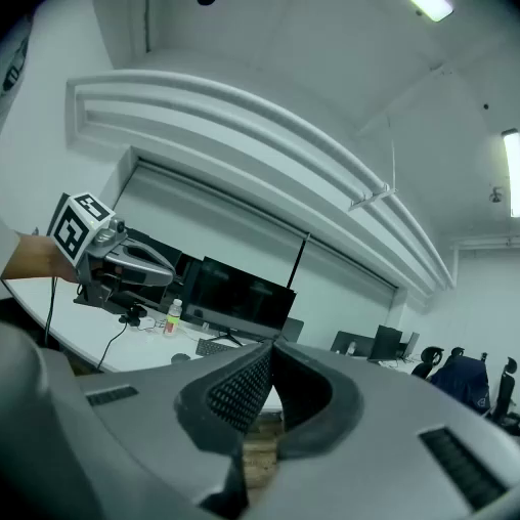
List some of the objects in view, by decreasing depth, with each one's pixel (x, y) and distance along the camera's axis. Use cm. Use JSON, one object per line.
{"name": "black computer monitor", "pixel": [363, 344], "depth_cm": 144.4}
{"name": "black computer monitor", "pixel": [386, 343], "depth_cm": 116.0}
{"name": "black computer monitor", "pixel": [292, 330], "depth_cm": 114.7}
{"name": "black computer monitor", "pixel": [223, 296], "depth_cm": 84.9}
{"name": "black computer monitor", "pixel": [173, 255], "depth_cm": 73.8}
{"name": "black keyboard", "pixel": [205, 347], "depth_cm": 70.5}
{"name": "black computer monitor", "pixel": [152, 297], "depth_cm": 65.3}

